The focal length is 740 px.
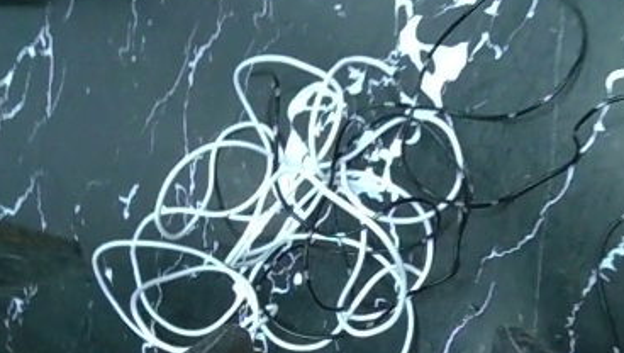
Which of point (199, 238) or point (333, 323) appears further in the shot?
point (199, 238)

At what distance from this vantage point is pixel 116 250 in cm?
33.4

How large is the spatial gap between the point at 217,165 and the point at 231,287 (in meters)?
0.05

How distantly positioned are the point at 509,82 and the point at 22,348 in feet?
0.86

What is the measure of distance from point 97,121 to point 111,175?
0.083ft

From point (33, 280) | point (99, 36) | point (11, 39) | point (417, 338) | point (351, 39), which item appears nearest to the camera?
point (33, 280)

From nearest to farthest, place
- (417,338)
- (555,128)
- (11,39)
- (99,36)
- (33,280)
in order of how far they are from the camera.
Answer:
(33,280) < (555,128) < (417,338) < (99,36) < (11,39)

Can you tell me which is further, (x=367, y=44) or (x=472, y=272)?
(x=367, y=44)

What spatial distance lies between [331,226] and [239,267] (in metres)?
0.04

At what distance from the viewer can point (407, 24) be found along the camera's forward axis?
267 mm

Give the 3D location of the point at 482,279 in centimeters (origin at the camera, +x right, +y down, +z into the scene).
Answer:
(5.9, 3.5, 24.6)

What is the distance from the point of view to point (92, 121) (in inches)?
13.59

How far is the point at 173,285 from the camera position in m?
0.32

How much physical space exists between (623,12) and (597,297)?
91mm

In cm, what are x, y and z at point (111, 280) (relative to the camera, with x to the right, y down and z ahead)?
(-8.8, 4.7, 33.5)

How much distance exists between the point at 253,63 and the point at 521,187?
120mm

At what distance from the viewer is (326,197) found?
280 mm

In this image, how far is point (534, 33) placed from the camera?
9.53 inches

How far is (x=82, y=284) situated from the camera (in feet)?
1.13

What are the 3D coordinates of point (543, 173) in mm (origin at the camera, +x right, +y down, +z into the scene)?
(77, -1, 237)

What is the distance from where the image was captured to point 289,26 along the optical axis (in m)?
0.29

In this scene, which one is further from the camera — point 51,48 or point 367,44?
point 51,48

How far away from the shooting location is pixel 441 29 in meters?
0.26
